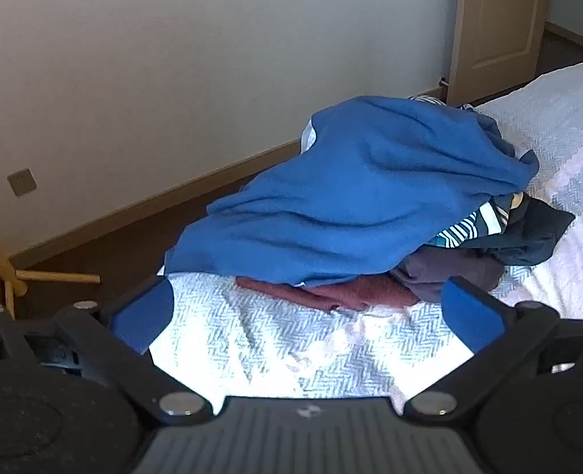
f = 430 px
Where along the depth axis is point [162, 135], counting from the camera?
138.6 centimeters
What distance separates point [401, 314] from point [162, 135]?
112.9 centimeters
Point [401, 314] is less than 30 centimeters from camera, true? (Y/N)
N
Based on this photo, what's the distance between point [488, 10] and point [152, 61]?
141.4 centimeters
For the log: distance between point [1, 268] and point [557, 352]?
143.1 centimeters
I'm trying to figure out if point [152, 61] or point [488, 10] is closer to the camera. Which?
Point [152, 61]
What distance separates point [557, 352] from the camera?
8.0 centimeters
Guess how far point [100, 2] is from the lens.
100.8 centimeters
